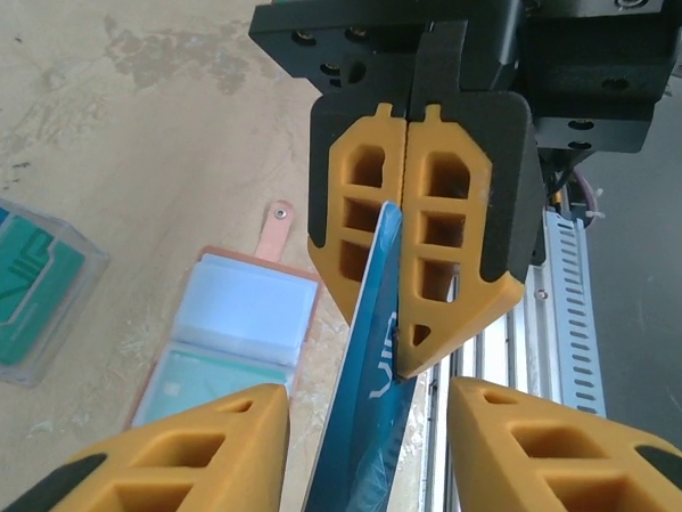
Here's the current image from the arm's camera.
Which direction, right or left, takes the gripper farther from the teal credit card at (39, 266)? right
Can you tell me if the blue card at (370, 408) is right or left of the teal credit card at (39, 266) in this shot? right
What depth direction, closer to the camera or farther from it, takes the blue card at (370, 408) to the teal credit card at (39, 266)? farther
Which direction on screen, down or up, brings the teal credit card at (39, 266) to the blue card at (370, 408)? down
